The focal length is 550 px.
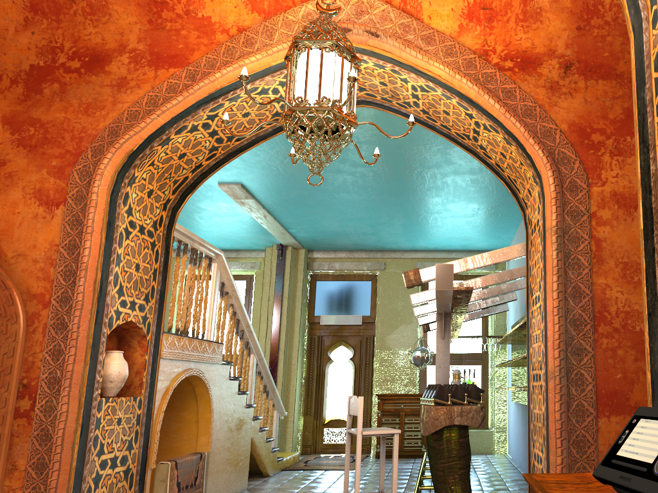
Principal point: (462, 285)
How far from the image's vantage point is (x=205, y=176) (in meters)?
5.59

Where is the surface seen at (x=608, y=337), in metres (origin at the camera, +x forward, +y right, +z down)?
(4.33, 1.17, 0.41)

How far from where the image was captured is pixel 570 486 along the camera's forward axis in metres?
2.18

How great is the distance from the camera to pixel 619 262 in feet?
14.6

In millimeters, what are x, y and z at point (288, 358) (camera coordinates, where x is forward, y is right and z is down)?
(11552, -3620, 1538)

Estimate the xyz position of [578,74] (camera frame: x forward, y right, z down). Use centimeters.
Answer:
(473, 99, -183)

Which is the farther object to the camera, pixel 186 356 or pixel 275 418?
pixel 275 418

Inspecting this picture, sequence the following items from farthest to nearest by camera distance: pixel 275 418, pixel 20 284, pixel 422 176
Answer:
pixel 275 418, pixel 422 176, pixel 20 284

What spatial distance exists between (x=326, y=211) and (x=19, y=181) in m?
5.29

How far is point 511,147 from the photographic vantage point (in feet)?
16.1

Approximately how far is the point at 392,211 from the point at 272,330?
155 inches

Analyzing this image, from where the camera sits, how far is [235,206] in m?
9.24

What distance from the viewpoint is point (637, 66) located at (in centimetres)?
241

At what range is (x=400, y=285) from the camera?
12.2m

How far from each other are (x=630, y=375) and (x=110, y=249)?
4.34 meters

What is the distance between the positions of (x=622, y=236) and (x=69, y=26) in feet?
16.4

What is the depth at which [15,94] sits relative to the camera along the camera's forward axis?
4.54 m

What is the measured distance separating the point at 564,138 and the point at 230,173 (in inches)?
208

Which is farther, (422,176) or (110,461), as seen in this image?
(422,176)

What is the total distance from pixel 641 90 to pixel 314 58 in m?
2.14

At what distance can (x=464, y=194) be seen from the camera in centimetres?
871

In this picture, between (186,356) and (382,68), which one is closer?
(382,68)

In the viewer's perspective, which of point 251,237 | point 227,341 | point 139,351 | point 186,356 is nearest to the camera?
point 139,351
